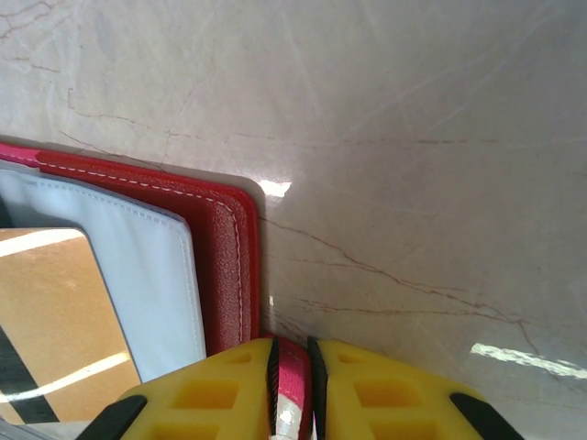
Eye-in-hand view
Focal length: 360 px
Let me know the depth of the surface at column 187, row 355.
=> 9.6 cm
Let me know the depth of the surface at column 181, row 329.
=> 9.1 cm
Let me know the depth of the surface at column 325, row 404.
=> 7.4 cm
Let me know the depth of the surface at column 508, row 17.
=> 4.5 cm
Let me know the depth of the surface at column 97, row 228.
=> 8.8 cm
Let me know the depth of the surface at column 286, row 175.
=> 6.8 cm
